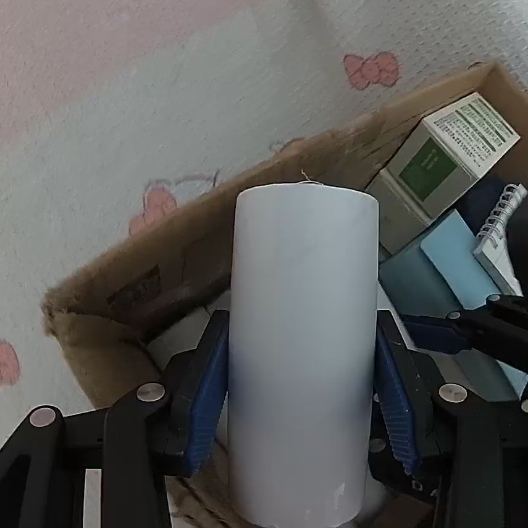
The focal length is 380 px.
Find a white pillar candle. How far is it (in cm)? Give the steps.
Position in the image: (302, 310)
Opposite edges: (229, 355), (373, 359)
Size in the image = √((373 - 229)² + (359 - 355)²) = 144 px
Physical size ≈ 4.0 cm
Distance from the camera = focal length × physical size / size in the image = 380 × 4.0 / 144 = 10.6 cm
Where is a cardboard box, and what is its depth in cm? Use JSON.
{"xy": [457, 142], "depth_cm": 20.1}
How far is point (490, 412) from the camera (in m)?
0.068
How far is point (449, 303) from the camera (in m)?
0.213
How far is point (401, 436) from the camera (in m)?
0.074
